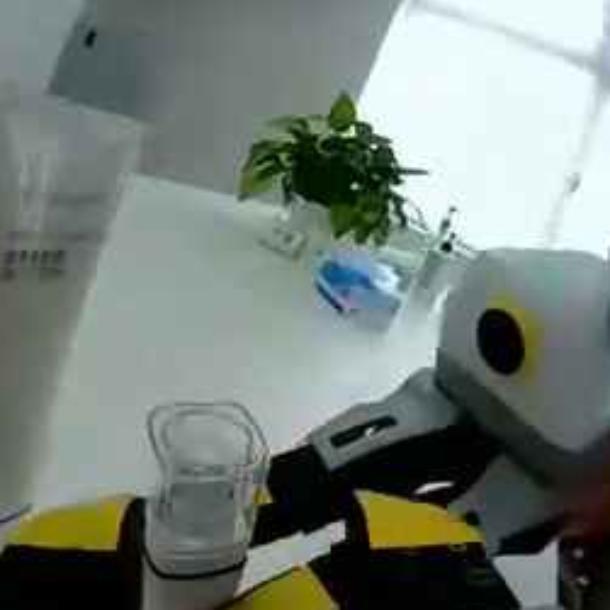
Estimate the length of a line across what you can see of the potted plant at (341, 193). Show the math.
True size: about 39.7 cm
Edge pixels: (272, 123), (387, 239)
Apparent size = sqrt((387 - 272)^2 + (239 - 123)^2) = 163 px
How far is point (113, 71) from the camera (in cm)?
328.4
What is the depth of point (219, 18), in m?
2.89
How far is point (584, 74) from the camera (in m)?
1.92
